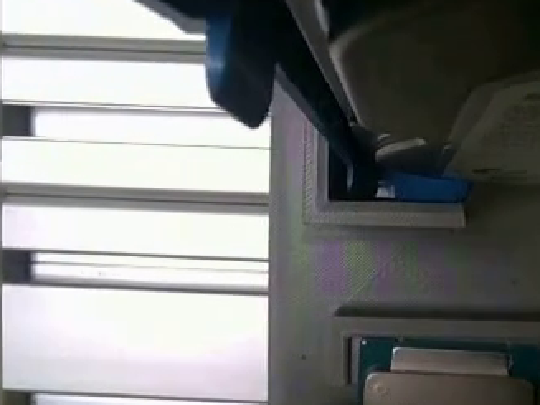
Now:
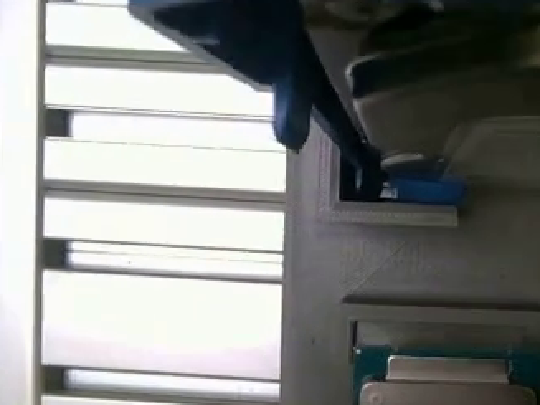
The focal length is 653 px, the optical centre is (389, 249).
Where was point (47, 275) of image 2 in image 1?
[7, 289]
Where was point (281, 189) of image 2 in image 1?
[264, 190]
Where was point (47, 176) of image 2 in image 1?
[5, 179]
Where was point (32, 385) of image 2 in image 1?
out of view
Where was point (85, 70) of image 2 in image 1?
[45, 61]
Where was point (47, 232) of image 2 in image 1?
[6, 241]
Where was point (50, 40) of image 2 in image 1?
[5, 28]
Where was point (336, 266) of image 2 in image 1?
[327, 275]
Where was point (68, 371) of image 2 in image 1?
[34, 396]
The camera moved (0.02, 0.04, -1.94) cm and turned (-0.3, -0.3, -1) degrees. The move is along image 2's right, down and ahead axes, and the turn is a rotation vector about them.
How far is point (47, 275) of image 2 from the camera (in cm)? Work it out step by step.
In image 1: (7, 289)
Lens distortion: small
Corrected for the turn = (7, 289) rotated by (0.3, 0.3, 1) degrees = (11, 279)
Disparity in x = 11 - 47 = -36 px
Pixels from centre = 11 - 389 = -378 px
Depth = (focal length * move right - pixels from centre * move ahead) / disparity = (653 * 0.02 - (-378) * (-1.94)) / (-36) = (13.06 - 733.32) / (-36) = -720.26 / (-36) = 20.0 cm
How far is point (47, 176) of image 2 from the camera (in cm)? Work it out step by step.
In image 1: (5, 179)
Lens distortion: small
Corrected for the turn = (5, 179) rotated by (0.3, 0.3, 1) degrees = (11, 169)
Disparity in x = 11 - 47 = -36 px
Pixels from centre = 11 - 389 = -378 px
Depth = (focal length * move right - pixels from centre * move ahead) / disparity = (653 * 0.02 - (-378) * (-1.94)) / (-36) = (13.06 - 733.32) / (-36) = -720.26 / (-36) = 20.0 cm
